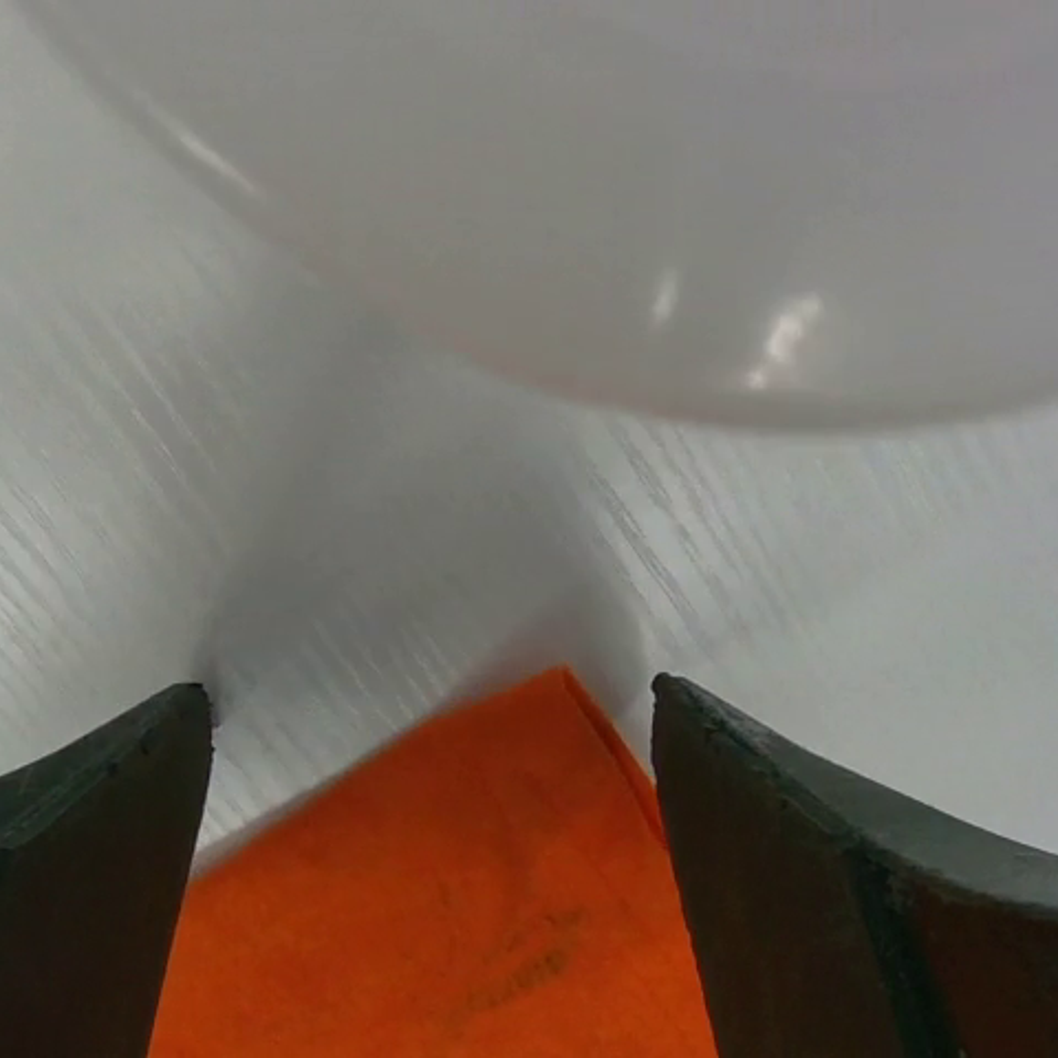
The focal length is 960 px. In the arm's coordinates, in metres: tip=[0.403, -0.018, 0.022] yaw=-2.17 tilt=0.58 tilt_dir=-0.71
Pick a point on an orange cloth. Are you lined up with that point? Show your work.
Orange cloth: pixel (441, 920)
Spot straight below the gripper: (422, 696)
Gap right in the image ≈ 0.003 m
Gap up in the image ≈ -0.043 m
Image right, in the arm's axes = (cos(yaw), sin(yaw)) = (cos(-2.17), sin(-2.17)) = (-0.564, -0.826)
Image up, in the arm's axes = (-sin(yaw), cos(yaw)) = (0.826, -0.564)
Move = gap right · image right + gap up · image up = 0.003 · (-0.564, -0.826) + (-0.043) · (0.826, -0.564) = (-0.037, 0.022) m
Target = tip + move = (0.403, -0.018) + (-0.037, 0.022) = (0.366, 0.004) m
Length of the move = √((-0.037)² + 0.022²) = 0.043 m
Lined up (within 0.02 m)? 0.043 ≥ 0.02, so no
